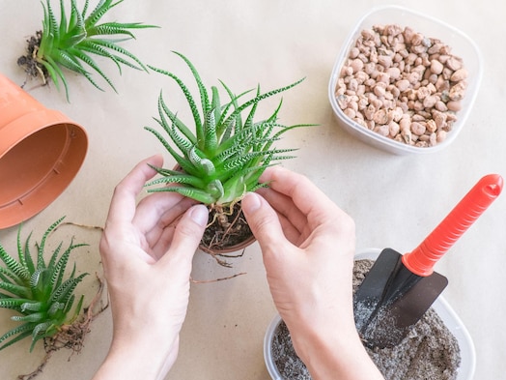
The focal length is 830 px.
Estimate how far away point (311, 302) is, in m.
0.659
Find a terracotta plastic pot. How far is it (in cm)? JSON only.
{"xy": [3, 147], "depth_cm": 71.6}
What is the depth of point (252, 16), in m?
0.873
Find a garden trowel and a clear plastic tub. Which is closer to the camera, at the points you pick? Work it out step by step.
Garden trowel: at (413, 273), depth ≈ 71.9 cm
Clear plastic tub: at (427, 31), depth ≈ 86.4 cm
Depths: 71.9 < 86.4
Closer: garden trowel
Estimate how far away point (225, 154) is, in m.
0.669
